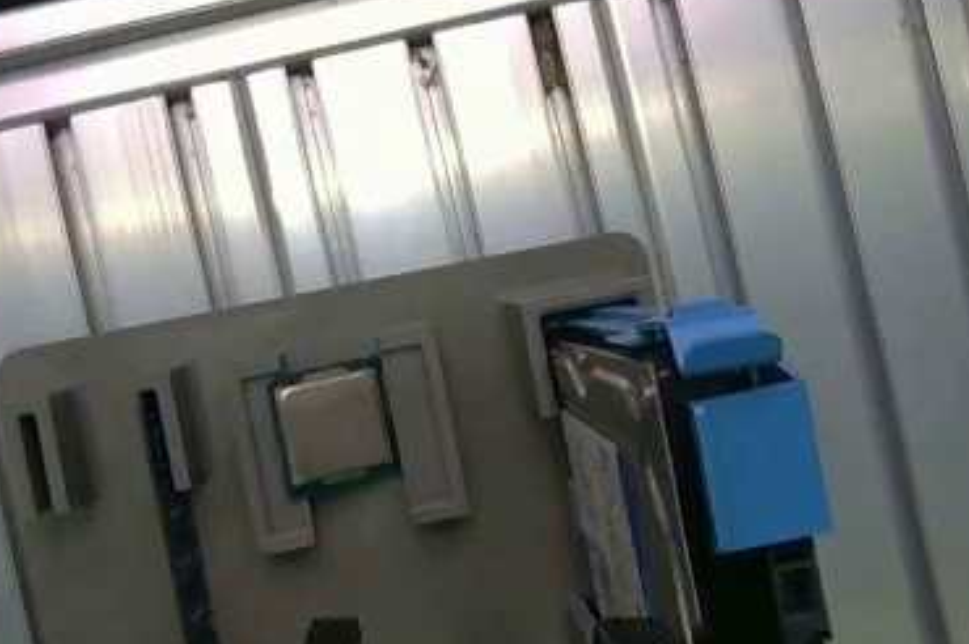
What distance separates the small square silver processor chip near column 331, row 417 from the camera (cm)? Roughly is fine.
It's roughly 32 cm from the lens.
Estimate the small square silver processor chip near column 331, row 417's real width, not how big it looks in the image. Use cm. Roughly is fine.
Approximately 3 cm.
